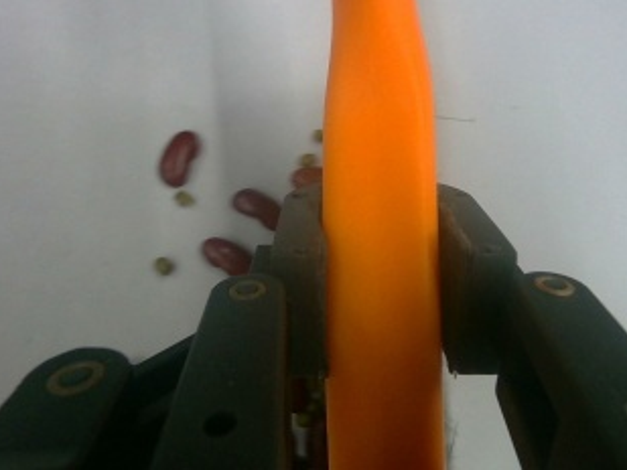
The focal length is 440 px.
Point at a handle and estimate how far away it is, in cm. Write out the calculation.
Pixel: (380, 114)
Edge pixels: (324, 228), (437, 225)
Apparent size = sqrt((437 - 324)^2 + (228 - 225)^2) = 113 px
True size ≈ 2.1 cm
Depth = focal length * true size / apparent size = 440 * 2.1 / 113 = 8.2 cm
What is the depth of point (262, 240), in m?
0.138
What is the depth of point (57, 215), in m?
0.119
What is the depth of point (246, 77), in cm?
14.1
